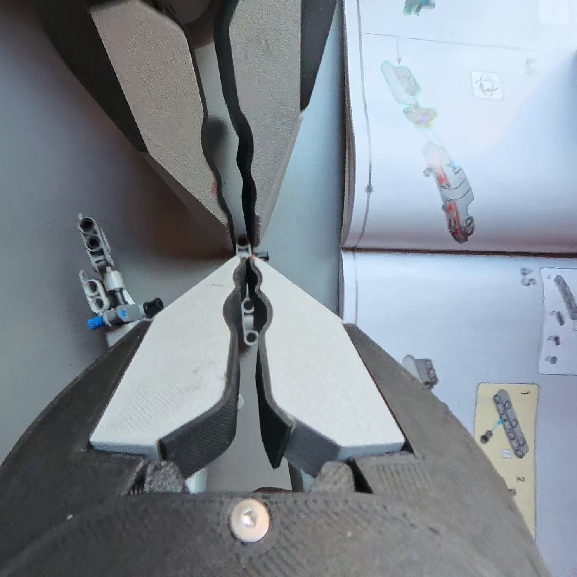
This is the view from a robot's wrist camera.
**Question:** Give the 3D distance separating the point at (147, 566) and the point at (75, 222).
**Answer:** Around 0.166 meters.

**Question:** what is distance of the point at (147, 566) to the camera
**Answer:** Around 0.042 meters.

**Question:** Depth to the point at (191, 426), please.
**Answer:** Around 0.065 meters.

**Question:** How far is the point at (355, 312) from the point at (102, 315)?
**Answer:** Around 0.119 meters.

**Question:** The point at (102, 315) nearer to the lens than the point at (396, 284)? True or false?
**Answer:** True.

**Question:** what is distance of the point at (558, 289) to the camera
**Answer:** Around 0.184 meters.

